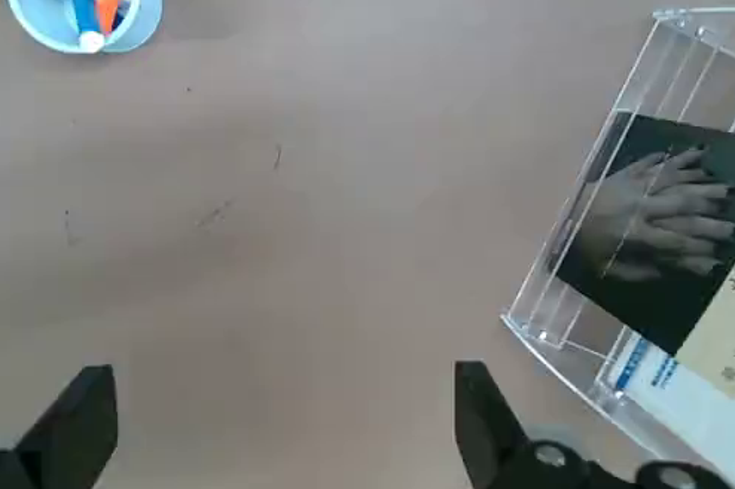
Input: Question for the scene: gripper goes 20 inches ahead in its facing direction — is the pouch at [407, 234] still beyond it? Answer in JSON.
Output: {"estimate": null}
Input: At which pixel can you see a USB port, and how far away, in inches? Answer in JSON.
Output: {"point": null, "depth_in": null}
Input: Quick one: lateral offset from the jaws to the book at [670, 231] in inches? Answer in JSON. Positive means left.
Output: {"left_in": -10.7}
